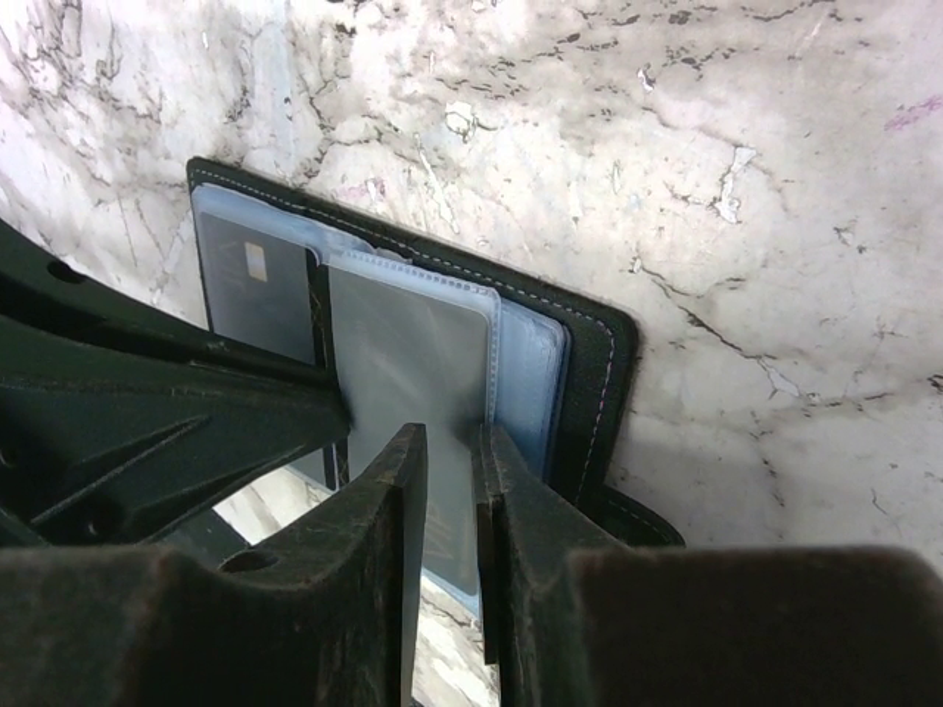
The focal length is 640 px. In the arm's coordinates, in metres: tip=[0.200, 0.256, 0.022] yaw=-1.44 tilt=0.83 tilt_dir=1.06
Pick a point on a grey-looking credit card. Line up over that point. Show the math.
Grey-looking credit card: at (410, 346)
Going straight down, the gripper lands at: (490, 414)
Offset right in the picture ~ -0.019 m
Offset up in the picture ~ 0.016 m
Picture right, in the arm's axes = (cos(yaw), sin(yaw)) = (cos(-1.44), sin(-1.44)) = (0.130, -0.991)
Picture up, in the arm's axes = (-sin(yaw), cos(yaw)) = (0.991, 0.130)
Move = offset right * picture right + offset up * picture up = -0.019 * (0.130, -0.991) + 0.016 * (0.991, 0.130) = (0.013, 0.021) m
Target = tip + move = (0.200, 0.256) + (0.013, 0.021) = (0.213, 0.277) m
Length of the move = sqrt(0.013**2 + 0.021**2) = 0.025 m
Lined up before the move (within 0.02 m)? 0.025 >= 0.02, so no
